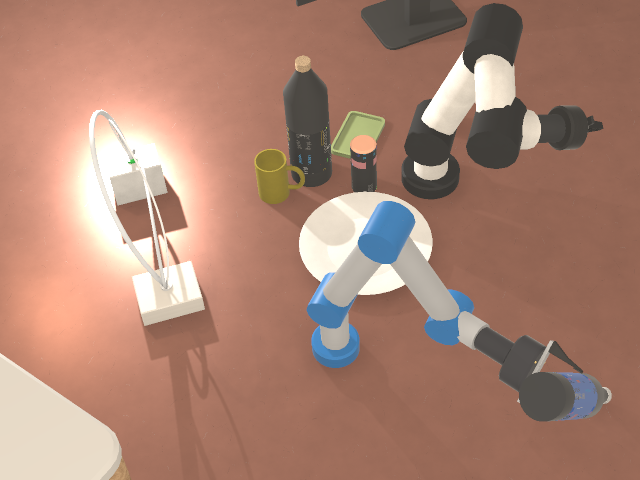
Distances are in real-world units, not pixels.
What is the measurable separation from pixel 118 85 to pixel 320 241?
26.94 inches

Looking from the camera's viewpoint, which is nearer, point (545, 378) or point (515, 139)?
point (545, 378)

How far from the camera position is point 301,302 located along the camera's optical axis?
2.089 m

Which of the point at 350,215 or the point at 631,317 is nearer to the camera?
the point at 631,317

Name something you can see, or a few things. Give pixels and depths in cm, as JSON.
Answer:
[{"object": "tray", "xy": [354, 128], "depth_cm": 238.1}, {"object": "can", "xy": [363, 164], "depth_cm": 217.8}]

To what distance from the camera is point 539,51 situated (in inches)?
99.05

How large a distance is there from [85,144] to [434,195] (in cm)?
78.4

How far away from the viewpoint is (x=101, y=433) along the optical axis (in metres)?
1.401

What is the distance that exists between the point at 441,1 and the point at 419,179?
616mm

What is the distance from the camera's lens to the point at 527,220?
86.31 inches

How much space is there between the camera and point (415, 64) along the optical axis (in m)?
2.509

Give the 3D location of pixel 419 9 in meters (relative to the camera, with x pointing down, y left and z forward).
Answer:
(-0.546, -0.236, 2.558)

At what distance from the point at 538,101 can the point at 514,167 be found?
0.213m

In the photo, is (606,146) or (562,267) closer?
(562,267)

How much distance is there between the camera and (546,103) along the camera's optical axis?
2.405 meters

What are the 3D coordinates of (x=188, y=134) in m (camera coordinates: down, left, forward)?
(-0.234, 0.292, 2.399)

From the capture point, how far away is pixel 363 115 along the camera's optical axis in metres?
2.397

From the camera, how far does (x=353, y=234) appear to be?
2186 mm
